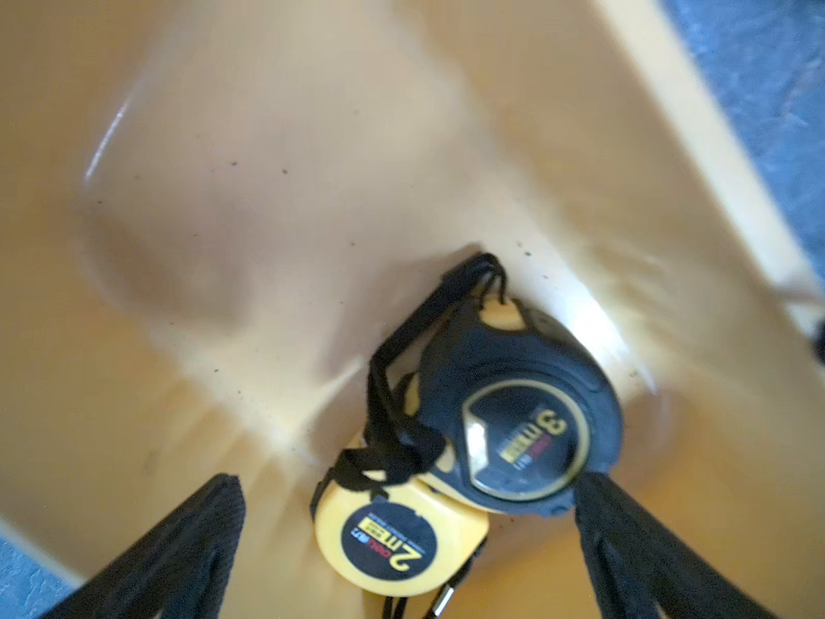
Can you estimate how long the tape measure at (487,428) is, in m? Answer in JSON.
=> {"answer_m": 0.117}
